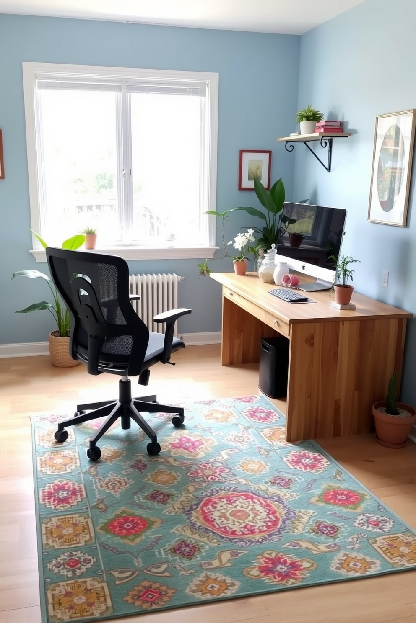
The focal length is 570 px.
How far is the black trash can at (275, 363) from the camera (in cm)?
352.1
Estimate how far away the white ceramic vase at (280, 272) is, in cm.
359.0
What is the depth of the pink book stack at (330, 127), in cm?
361.3
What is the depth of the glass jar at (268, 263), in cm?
371.5
